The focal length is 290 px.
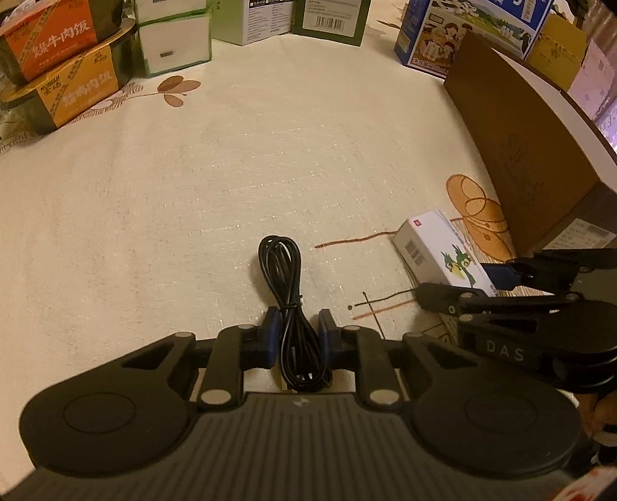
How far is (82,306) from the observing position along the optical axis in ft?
0.508

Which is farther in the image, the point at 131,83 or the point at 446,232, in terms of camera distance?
the point at 131,83

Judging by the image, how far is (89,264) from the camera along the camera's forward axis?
17.1cm

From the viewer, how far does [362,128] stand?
0.281m

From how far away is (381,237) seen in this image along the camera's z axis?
0.692 ft

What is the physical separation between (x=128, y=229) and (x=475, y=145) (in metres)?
0.392

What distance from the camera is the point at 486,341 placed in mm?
101

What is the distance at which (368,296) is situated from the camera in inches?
7.28

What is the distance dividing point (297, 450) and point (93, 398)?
0.164ft

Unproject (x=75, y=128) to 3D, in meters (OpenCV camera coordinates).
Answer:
(-0.272, -0.140, 0.247)

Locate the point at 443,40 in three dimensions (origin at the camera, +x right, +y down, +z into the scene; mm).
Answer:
(237, -340, 345)

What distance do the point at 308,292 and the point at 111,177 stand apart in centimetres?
20.0

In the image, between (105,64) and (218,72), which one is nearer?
(105,64)

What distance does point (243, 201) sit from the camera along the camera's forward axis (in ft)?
0.701

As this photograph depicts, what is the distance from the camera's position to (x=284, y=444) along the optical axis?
0.046 meters

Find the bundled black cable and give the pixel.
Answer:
(287, 292)

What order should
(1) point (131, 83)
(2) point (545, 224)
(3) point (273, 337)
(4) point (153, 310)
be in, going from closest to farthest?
1. (3) point (273, 337)
2. (4) point (153, 310)
3. (2) point (545, 224)
4. (1) point (131, 83)

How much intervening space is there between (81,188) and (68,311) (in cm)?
11.8
